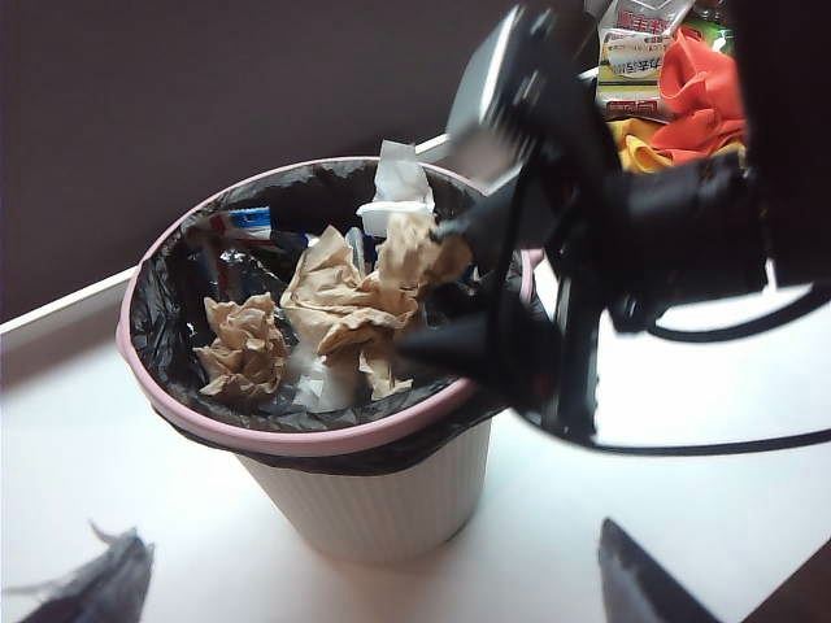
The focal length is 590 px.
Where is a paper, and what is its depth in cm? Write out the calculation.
Location: (243, 362)
Edge pixels: (237, 304), (243, 402)
Apparent span = sqrt((243 - 237)^2 + (402 - 304)^2) = 98 px
Physical span: about 5.3 cm
Distance = focal length * physical span / apparent span = 590 * 5.3 / 98 = 31.9 cm
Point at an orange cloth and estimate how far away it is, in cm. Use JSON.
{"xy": [699, 78], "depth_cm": 79.5}
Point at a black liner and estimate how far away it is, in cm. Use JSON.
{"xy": [309, 197], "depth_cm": 44.0}
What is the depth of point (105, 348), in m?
0.706
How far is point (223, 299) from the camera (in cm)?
39.7
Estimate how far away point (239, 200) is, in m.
0.423
